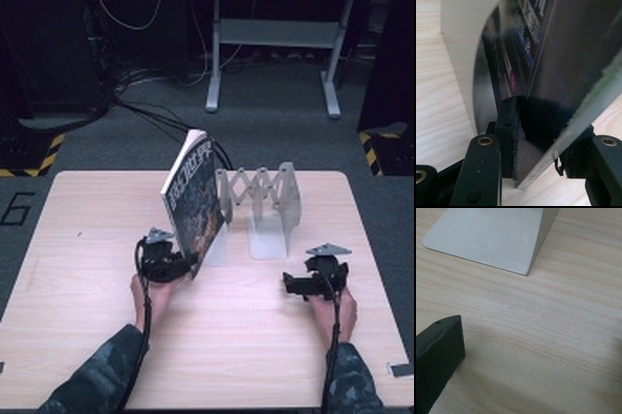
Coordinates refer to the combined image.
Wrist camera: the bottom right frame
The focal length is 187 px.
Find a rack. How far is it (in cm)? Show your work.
Pixel: (488, 236)
Edges: (423, 241), (543, 241)
Size in pixels = 543 - 423 = 120 px
Real size ≈ 8.9 cm
Distance = focal length × real size / size in pixels = 187 × 8.9 / 120 = 13.9 cm
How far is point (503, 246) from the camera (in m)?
0.133
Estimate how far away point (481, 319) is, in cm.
10.7
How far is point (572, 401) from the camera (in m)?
0.086
